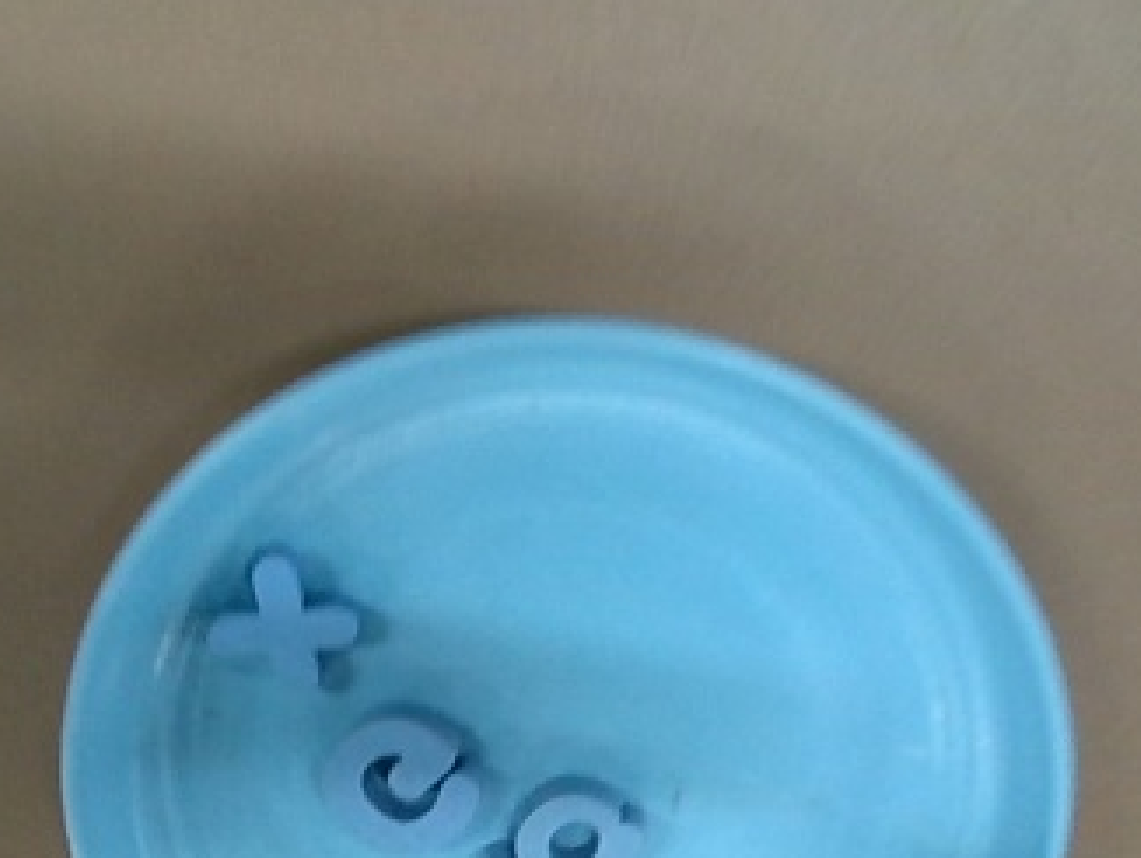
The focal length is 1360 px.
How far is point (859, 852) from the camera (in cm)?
28.8
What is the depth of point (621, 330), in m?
0.235
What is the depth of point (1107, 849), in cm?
29.4
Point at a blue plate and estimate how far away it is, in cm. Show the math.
Pixel: (572, 758)
Endpoints: (64, 768), (1072, 768)
Size in pixels = 1072 - 64 = 1008 px
Actual size ≈ 19.6 cm
Depth = focal length · actual size / size in pixels = 1360 · 19.6 / 1008 = 26.4 cm
